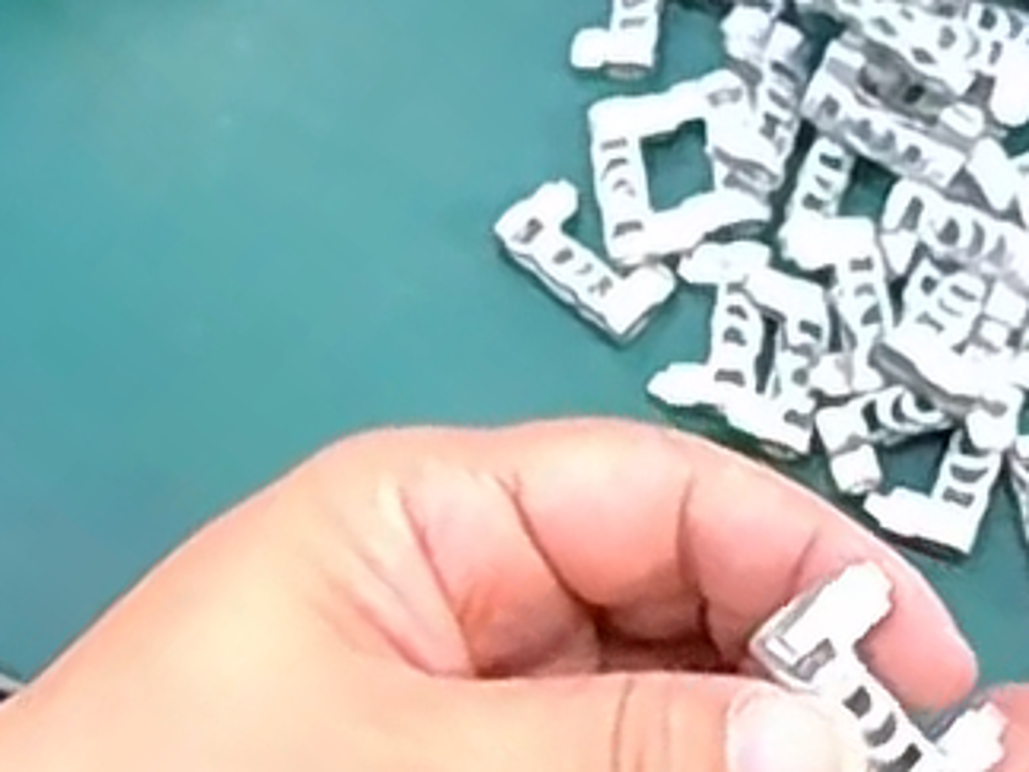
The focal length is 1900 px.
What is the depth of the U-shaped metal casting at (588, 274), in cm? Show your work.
Endpoints: (515, 202), (651, 320)
True size: about 3.1 cm
Size in pixels = sqrt((651 - 515)^2 + (320 - 202)^2) = 180 px
Depth = focal length * true size / size in pixels = 1900 * 3.1 / 180 = 32.7 cm
